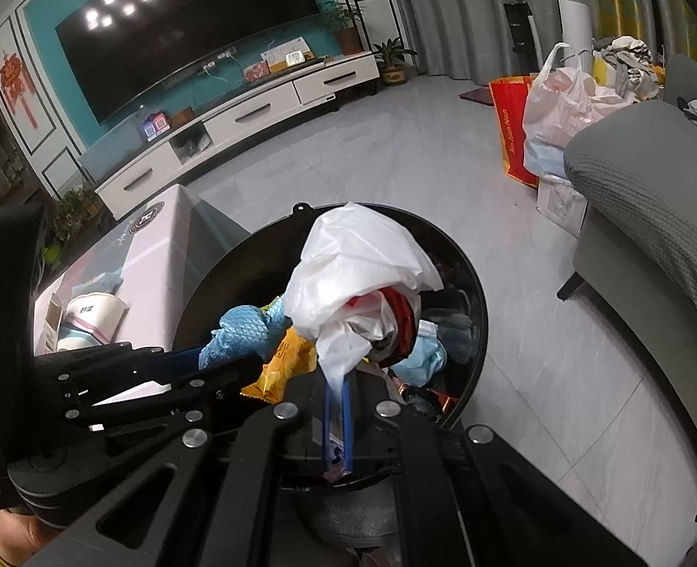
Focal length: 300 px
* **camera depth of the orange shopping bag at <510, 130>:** 0.747 metres
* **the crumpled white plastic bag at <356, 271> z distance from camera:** 0.105 metres
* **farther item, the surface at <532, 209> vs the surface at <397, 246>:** the surface at <532, 209>
